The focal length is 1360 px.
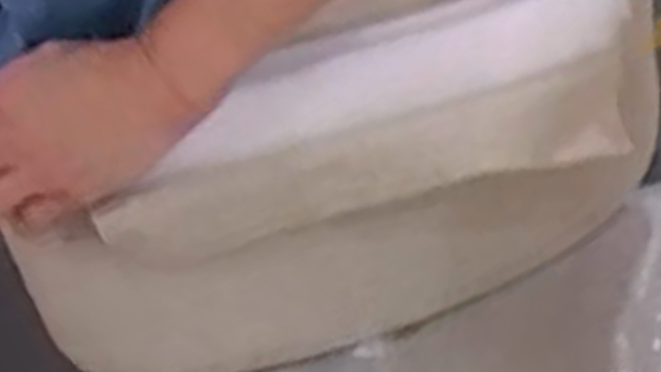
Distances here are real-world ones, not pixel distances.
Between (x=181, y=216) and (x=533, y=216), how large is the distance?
249 mm

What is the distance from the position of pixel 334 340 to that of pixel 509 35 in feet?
0.778

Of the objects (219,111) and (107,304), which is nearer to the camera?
(219,111)

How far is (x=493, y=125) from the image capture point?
2.794 feet

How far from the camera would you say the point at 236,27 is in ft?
2.526

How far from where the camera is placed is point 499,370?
3.215ft

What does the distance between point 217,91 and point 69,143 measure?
0.086 meters

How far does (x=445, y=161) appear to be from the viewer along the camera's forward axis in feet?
2.737

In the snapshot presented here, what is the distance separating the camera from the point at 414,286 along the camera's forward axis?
2.996ft

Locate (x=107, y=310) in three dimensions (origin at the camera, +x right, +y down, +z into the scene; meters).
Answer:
(-0.139, 0.078, 0.870)

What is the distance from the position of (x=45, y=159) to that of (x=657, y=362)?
419 mm

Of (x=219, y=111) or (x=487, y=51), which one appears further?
(x=487, y=51)

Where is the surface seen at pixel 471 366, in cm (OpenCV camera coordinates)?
(10.0, 12.9, 96.9)

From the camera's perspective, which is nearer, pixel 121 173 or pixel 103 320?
pixel 121 173

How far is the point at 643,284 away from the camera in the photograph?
94.8 centimetres

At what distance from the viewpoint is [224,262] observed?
0.846 meters

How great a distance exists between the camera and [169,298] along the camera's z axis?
34.23 inches

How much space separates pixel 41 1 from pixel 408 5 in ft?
0.737

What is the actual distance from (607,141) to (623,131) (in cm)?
1.3

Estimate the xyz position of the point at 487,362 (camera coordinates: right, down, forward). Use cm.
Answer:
(11.2, 12.7, 97.4)

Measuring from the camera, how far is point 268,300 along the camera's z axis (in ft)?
2.894
